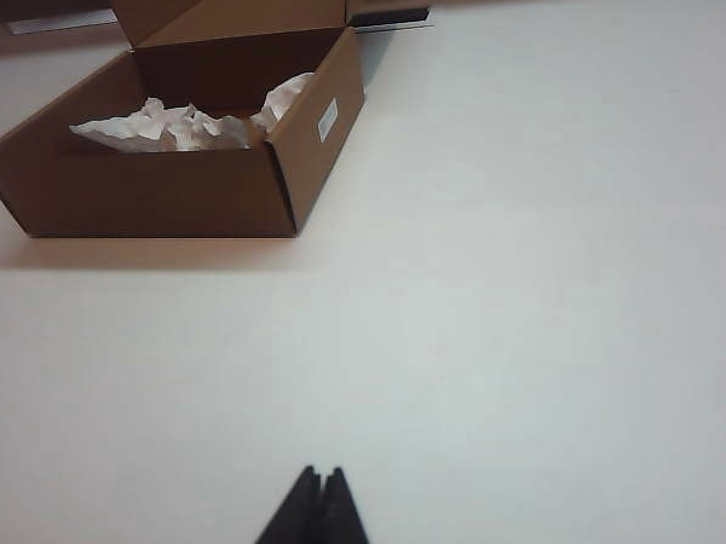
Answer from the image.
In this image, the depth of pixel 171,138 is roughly 37.1 centimetres.
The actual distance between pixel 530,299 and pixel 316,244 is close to 12.7 centimetres.
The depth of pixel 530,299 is 26.1 centimetres.
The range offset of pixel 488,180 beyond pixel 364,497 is 14.0 centimetres.
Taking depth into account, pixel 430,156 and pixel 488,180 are 5.2 centimetres apart.
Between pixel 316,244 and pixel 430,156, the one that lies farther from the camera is pixel 430,156.
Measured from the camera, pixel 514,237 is 29.7 centimetres away.
